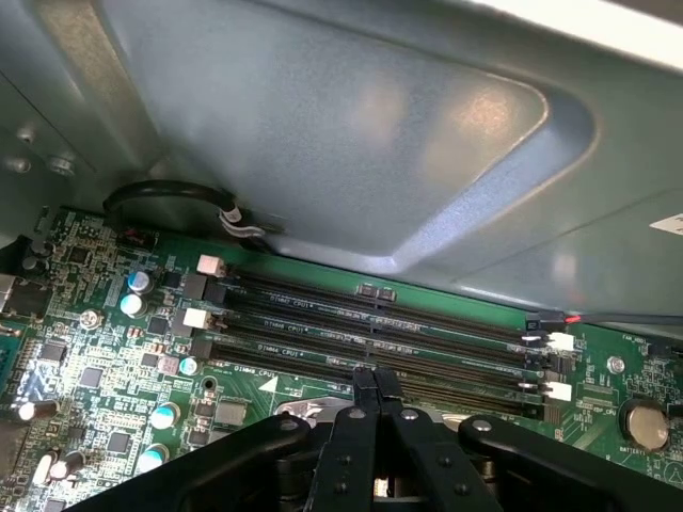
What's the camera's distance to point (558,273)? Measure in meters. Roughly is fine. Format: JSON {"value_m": 0.14}
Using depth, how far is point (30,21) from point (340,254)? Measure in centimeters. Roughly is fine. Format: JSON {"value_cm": 13}
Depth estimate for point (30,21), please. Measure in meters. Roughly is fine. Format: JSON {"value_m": 0.07}
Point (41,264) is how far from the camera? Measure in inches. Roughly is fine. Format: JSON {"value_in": 6}
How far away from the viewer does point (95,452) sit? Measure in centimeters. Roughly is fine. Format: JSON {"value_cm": 15}
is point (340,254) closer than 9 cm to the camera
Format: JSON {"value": false}
